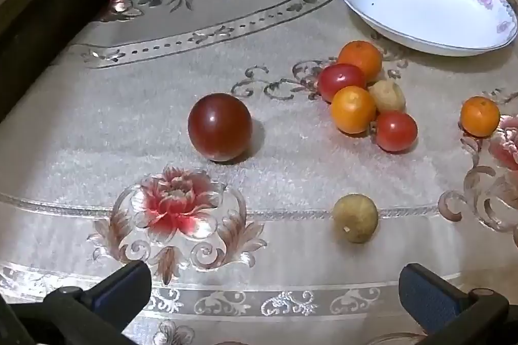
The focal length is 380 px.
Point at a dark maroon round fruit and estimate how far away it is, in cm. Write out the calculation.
Pixel: (219, 125)
Edges: (219, 93), (219, 162)
Apparent size = 162 − 93 = 69 px
Physical size ≈ 4.2 cm
Depth = focal length × physical size / apparent size = 380 × 4.2 / 69 = 23.1 cm
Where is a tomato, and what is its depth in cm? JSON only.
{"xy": [335, 77], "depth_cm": 26.1}
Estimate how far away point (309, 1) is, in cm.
36.6
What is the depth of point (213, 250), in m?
0.210
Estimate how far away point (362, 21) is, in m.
0.345
